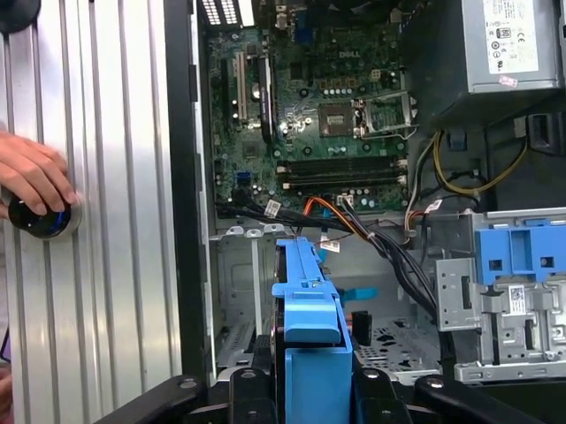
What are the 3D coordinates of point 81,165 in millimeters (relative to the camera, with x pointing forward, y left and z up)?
(467, 267, 68)

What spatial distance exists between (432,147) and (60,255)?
1.642 feet

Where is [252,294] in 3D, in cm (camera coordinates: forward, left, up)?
(45.3, 3.7, -10.1)

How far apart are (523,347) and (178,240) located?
30.3 cm

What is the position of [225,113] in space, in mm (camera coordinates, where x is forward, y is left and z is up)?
(442, 69, 129)

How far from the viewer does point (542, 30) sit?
0.987 feet

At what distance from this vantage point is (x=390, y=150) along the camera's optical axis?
1.449 ft

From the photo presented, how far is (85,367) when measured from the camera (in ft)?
1.52

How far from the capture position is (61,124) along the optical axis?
46.9 centimetres

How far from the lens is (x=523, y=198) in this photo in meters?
0.37

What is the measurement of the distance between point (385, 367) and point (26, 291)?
0.46 meters

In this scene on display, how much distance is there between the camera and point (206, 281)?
0.956ft

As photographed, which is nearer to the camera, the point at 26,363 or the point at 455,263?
the point at 455,263

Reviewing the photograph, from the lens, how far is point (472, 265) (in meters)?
0.29

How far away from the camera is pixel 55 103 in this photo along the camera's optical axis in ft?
1.54

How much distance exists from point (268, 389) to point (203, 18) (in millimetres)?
438

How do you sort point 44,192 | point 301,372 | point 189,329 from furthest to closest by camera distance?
1. point 44,192
2. point 189,329
3. point 301,372

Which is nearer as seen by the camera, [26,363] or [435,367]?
[435,367]

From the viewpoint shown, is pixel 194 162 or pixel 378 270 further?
pixel 378 270

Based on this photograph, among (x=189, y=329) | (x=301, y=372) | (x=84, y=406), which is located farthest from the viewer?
(x=84, y=406)

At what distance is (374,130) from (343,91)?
0.06 meters

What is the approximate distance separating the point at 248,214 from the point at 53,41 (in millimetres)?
373

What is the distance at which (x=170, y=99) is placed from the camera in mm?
289
